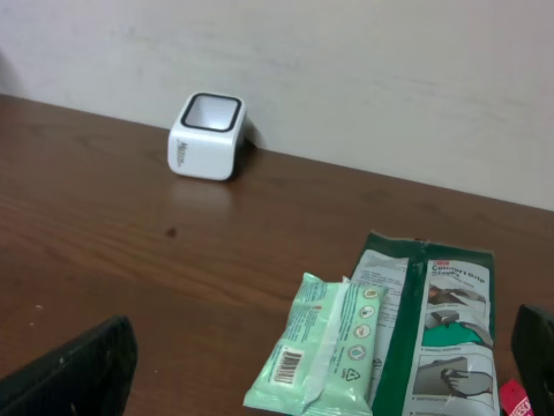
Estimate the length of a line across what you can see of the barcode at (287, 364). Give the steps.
Actual span ≈ 2.2 cm
Edges: (282, 383), (292, 351)
Span in the image = √((292 − 282)² + (383 − 351)²) = 34 px
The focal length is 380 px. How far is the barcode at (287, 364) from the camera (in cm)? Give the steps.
Distance = focal length × actual span / span in the image = 380 × 2.2 / 34 = 24.6 cm
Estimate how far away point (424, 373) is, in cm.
25.6
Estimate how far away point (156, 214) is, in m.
0.429
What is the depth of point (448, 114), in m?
0.557
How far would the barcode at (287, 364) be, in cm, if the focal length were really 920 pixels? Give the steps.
Distance = focal length × actual span / span in the image = 920 × 2.2 / 34 = 59.5 cm
